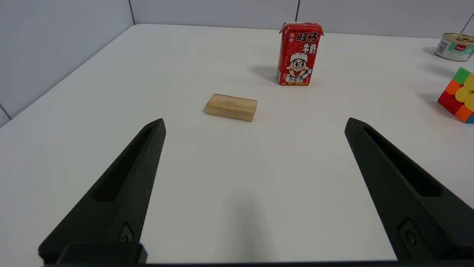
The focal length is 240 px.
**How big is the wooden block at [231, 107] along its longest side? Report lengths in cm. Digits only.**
6.3

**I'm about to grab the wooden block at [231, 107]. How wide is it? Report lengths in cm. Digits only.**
3.0

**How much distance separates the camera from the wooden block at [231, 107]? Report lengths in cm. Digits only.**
30.0

